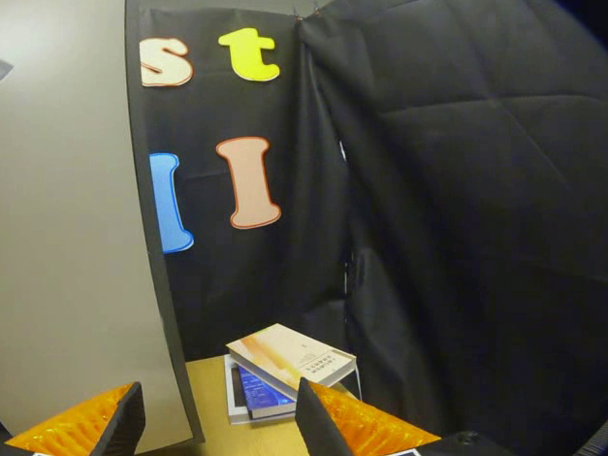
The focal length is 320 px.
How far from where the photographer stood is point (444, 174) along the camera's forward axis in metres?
0.67

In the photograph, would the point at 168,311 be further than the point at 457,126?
No

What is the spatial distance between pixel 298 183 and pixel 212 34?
0.67 meters

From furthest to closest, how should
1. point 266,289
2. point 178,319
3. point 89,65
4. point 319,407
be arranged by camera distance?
point 266,289
point 178,319
point 89,65
point 319,407

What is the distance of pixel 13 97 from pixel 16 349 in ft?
0.97

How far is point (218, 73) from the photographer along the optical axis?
0.85 metres

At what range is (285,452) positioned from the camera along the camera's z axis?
43.8 centimetres

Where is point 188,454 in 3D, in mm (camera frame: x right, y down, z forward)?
(-178, 473, 395)

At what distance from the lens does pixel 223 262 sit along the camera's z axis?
84.3cm

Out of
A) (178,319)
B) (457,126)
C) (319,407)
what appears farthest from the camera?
(178,319)

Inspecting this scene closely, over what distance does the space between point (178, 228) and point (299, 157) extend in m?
0.48

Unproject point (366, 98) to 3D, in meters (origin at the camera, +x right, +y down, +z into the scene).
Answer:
(0.203, -0.422, 0.822)

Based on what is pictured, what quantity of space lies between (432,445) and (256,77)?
1.08 meters

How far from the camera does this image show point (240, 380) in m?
0.62

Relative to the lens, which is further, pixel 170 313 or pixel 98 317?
pixel 170 313

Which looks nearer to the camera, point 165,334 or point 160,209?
point 165,334

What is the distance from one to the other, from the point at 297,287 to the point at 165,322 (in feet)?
2.34

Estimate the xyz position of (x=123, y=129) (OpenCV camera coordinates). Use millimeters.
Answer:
(-171, -119, 257)

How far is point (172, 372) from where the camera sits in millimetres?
306

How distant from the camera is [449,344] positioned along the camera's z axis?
2.359 feet

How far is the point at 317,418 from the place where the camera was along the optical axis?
0.345 ft

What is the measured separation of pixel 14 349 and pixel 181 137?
73.2 cm

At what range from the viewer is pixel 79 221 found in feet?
0.77
